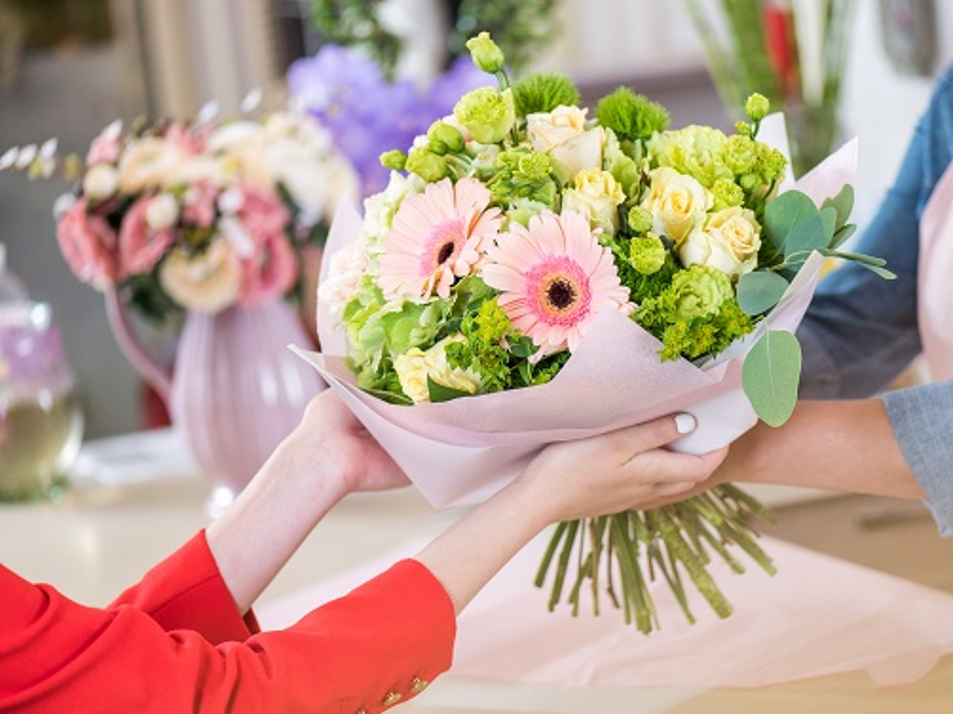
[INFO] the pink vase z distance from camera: 2.50 m
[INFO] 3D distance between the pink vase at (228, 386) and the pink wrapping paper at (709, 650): 0.76 m
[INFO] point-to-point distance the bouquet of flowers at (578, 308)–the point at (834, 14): 1.89 m
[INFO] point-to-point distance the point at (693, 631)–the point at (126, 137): 0.89 m
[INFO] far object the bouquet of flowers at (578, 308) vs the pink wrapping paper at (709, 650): the pink wrapping paper
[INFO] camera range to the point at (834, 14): 3.43 m
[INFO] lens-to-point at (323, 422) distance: 1.85 m
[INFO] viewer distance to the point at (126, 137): 2.49 m
